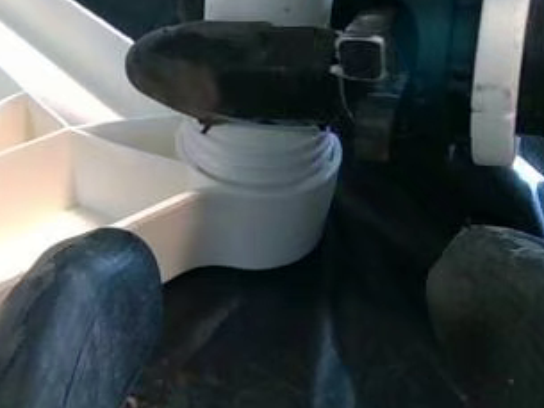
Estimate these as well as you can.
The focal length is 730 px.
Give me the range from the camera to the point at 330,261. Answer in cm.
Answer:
Depth: 22.1 centimetres.
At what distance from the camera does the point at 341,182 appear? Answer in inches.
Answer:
It's roughly 9.6 inches from the lens.
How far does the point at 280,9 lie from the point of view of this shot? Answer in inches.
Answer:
The camera is 7.3 inches from the point at 280,9.
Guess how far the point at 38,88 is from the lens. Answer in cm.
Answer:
Approximately 26.8 centimetres.
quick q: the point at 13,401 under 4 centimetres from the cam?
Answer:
No.
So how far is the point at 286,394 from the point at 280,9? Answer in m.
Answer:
approx 0.098 metres
